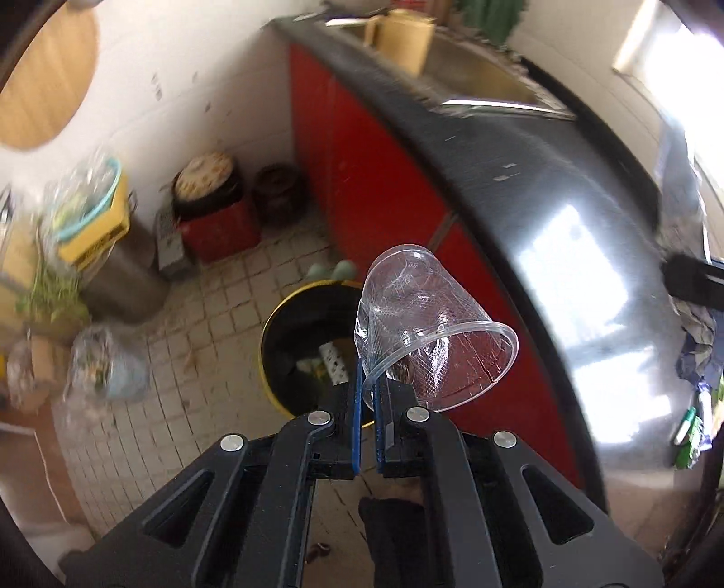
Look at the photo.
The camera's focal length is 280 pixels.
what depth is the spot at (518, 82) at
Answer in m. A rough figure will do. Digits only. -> 0.39
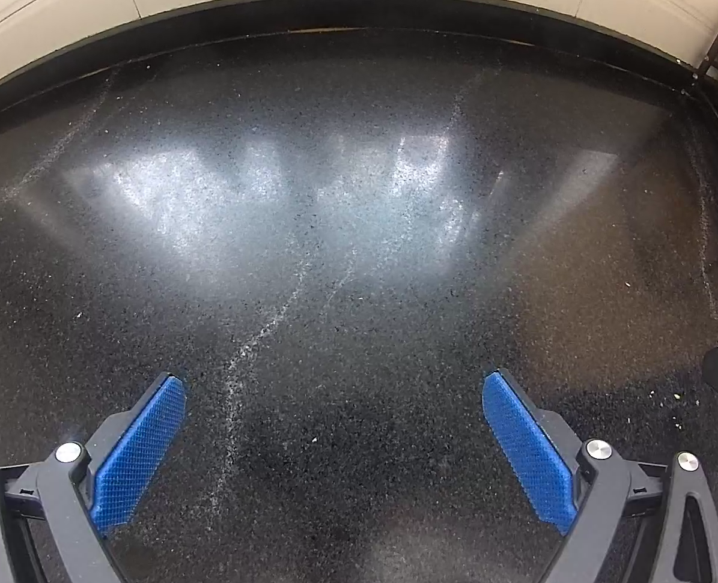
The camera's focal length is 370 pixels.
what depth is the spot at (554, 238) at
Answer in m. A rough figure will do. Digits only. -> 0.21
